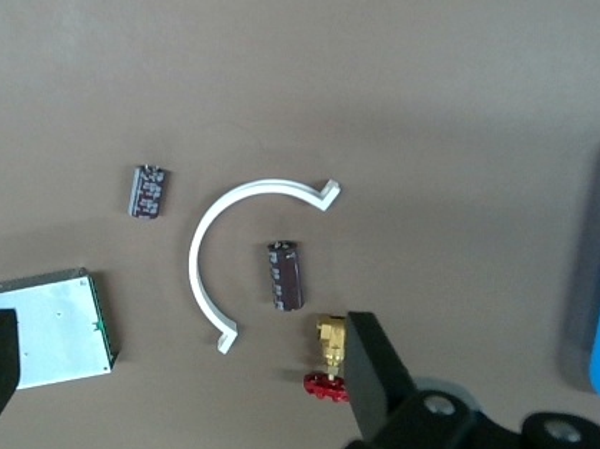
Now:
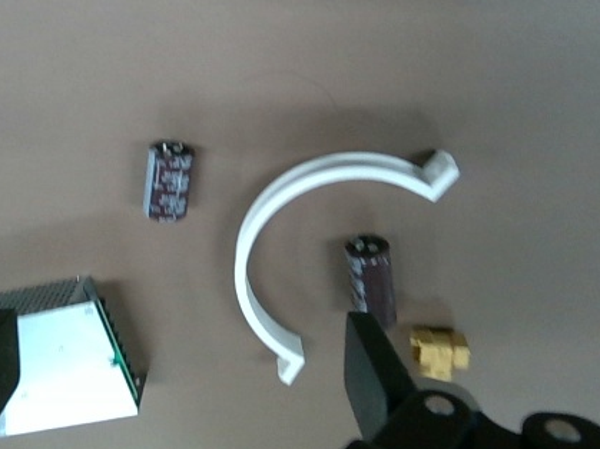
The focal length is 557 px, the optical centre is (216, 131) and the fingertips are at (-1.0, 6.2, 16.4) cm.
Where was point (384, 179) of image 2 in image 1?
[292, 194]
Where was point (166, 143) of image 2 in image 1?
[147, 165]
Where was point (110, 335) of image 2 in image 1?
[96, 306]
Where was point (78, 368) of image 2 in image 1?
[70, 331]
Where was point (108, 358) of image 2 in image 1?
[93, 323]
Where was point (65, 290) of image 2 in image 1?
[65, 274]
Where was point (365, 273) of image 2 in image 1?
[280, 263]
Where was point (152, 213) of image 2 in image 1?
[134, 212]
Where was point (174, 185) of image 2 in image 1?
[151, 191]
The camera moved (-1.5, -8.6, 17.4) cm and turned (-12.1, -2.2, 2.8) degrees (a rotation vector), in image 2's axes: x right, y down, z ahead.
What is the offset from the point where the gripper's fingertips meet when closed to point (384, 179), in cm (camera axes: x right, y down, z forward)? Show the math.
In image 1: (292, 194)
Lens distortion: small
Corrected for the turn = (292, 194) rotated by (12.1, 2.2, -2.8) degrees = (314, 72)
Shift in y = 72 - 179 = -107 px
Pixels from centre = 72 - 131 = -59 px
Depth = (focal length * move down - pixels from centre * move ahead) / shift = (557 * (-8.6) - (-59) * 17.4) / (-107) = (-4790.2 - (-1026.6)) / (-107) = -3763.6 / (-107) = 35.2 cm
Right of the camera = (x - centre x) * depth / focal length = (384 - 216) * 35.2 / 557 = 10.6 cm
Down from the camera = (y - centre y) * depth / focal length = (179 - 131) * 35.2 / 557 = 3.0 cm
From the fingertips = (right, down, depth) - fingertips = (10.6, 3.0, 35.2) - (-1.0, 6.2, 16.4) = (11.6, -3.2, 18.8) cm
If I closed now, would that point be between the fingertips? no
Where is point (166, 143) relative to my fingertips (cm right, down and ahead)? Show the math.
In image 1: (147, 165)
Lens distortion: small
Corrected for the turn = (147, 165) rotated by (12.1, 2.2, -2.8) degrees = (167, 50)
Shift in y = 50 - 143 = -93 px
Pixels from centre = 50 - 131 = -81 px
Depth = (focal length * move down - pixels from centre * move ahead) / shift = (557 * (-8.6) - (-81) * 17.4) / (-93) = (-4790.2 - (-1409.4)) / (-93) = -3380.8 / (-93) = 36.4 cm
Right of the camera = (x - centre x) * depth / focal length = (166 - 216) * 36.4 / 557 = -3.3 cm
Down from the camera = (y - centre y) * depth / focal length = (143 - 131) * 36.4 / 557 = 0.8 cm
From the fingertips = (right, down, depth) - fingertips = (-3.3, 0.8, 36.4) - (-1.0, 6.2, 16.4) = (-2.3, -5.4, 20.0) cm
If I closed now, would that point be between the fingertips? no
